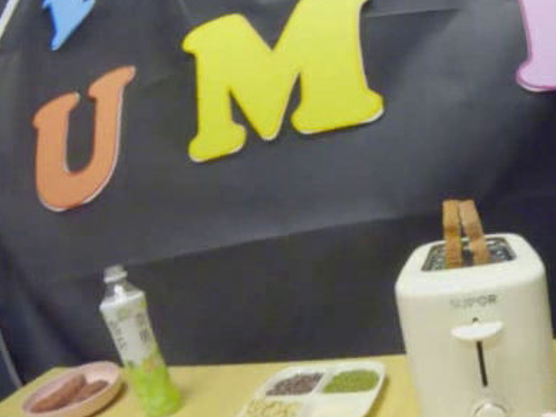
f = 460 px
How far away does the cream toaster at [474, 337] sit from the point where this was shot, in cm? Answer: 29.5
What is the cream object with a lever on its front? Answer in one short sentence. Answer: It is a toaster.
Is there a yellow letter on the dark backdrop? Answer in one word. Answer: Yes
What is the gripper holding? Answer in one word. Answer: Nothing
